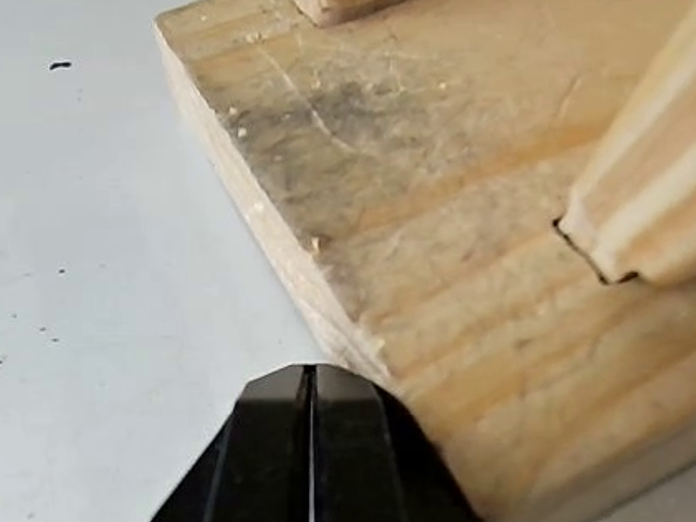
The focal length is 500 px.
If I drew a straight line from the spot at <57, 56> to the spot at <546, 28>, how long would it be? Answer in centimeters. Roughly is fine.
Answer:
16 centimeters.
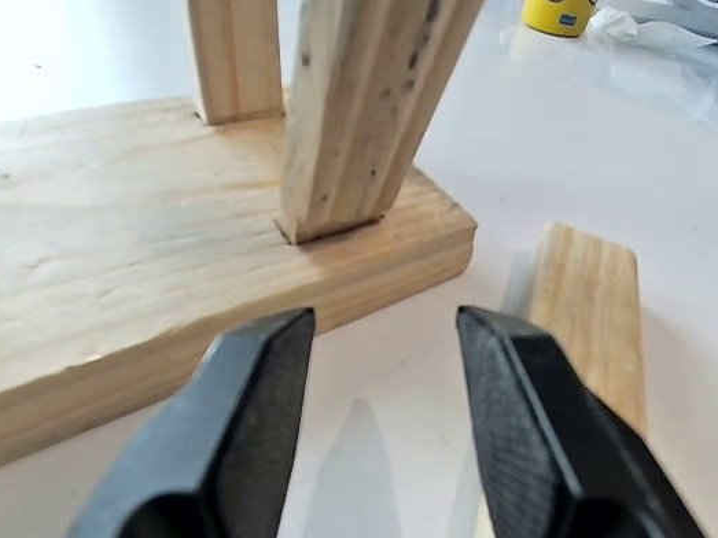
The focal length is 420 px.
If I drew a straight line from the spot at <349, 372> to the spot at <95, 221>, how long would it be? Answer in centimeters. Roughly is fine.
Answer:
10 centimeters.
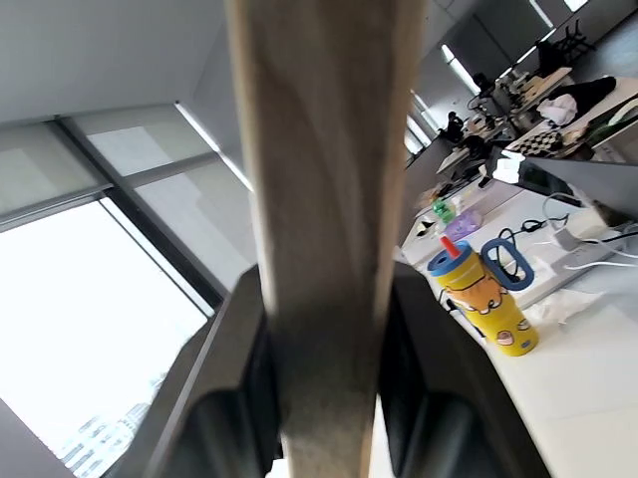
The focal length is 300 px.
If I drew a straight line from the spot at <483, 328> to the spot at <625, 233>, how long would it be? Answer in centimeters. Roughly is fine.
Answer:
31 centimeters.
